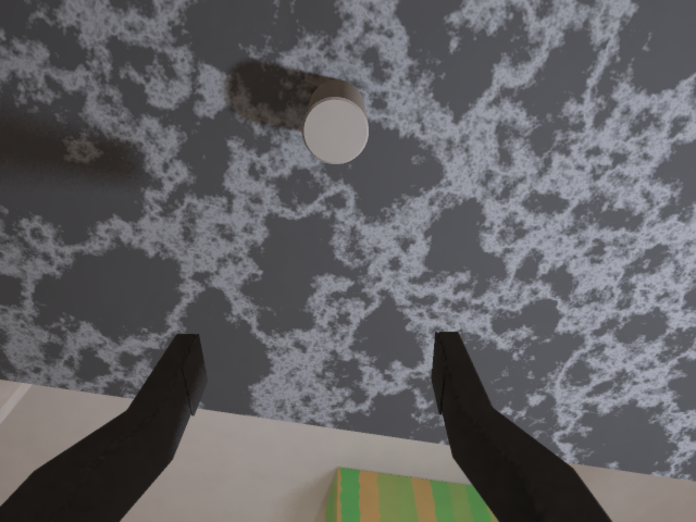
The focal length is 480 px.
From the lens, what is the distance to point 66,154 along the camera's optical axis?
25.5 centimetres

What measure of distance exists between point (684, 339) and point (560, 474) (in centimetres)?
29.3

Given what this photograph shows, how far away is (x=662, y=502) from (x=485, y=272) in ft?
6.972

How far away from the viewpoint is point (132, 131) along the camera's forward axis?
0.817ft

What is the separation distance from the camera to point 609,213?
0.895 feet

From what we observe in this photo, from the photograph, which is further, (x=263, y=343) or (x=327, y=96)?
(x=263, y=343)

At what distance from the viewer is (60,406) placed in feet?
5.179

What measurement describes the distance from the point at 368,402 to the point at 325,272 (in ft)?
0.367

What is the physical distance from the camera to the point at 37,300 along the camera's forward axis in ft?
0.983

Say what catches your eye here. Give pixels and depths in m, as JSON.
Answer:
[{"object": "cylinder", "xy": [335, 123], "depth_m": 0.200}]

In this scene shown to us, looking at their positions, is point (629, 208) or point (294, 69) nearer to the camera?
point (294, 69)

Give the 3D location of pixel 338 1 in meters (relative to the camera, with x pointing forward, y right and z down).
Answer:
(0.221, -0.004, -0.120)

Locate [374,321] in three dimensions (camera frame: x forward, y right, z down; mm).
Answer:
(308, 17, 39)

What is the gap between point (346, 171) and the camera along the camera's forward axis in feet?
0.853

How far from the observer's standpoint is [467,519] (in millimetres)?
1651

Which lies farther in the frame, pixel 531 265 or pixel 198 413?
pixel 198 413

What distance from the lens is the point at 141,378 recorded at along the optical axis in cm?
33.1

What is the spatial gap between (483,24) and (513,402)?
9.86 inches
